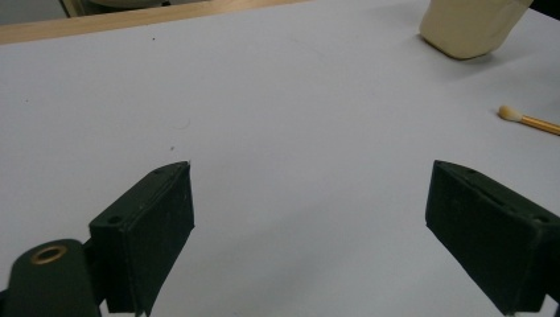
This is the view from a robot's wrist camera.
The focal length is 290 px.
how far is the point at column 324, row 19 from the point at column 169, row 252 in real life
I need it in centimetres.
Just about 39.3 centimetres.

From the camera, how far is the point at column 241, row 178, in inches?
That's 8.1 inches.

